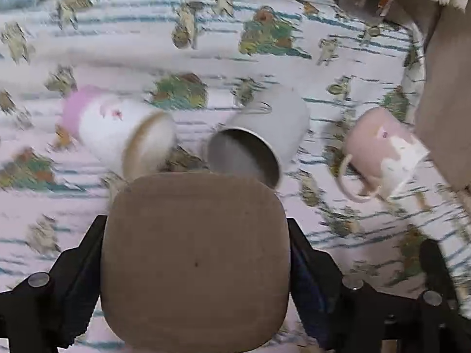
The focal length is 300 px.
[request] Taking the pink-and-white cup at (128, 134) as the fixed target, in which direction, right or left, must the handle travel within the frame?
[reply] Left.
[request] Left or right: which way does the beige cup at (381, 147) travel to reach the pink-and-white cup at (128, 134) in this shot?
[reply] Left.
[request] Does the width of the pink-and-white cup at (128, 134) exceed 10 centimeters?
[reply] No.
